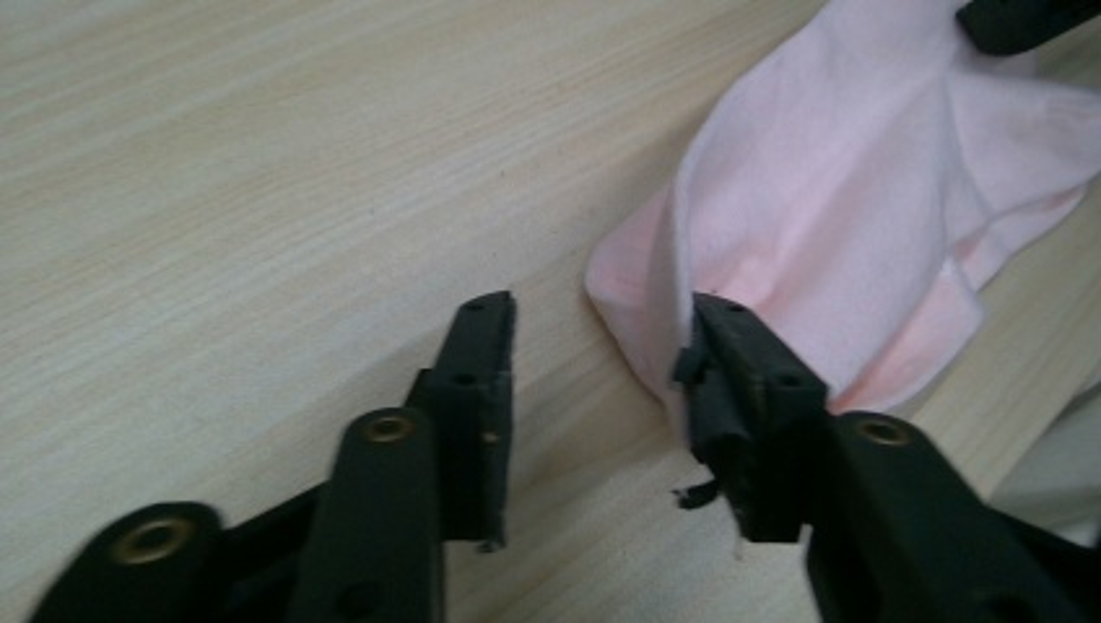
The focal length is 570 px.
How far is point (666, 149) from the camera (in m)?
0.159
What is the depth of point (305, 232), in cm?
13.2
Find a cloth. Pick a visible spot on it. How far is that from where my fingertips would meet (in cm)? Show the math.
Where the fingertips would meet: at (598, 349), depth ≈ 11.4 cm
Cloth: at (889, 159), depth ≈ 14.0 cm
Ahead = object depth - fingertip depth = 14.0 - 11.4 = 2.6 cm
Right of the fingertips ≈ 7.5 cm
Down from the fingertips ≈ -4.6 cm
Total distance = sqrt(ahead^2 + right^2 + down^2) = sqrt(2.6^2 + 7.5^2 + (-4.6)^2) = 9.2 cm
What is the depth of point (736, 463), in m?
0.077
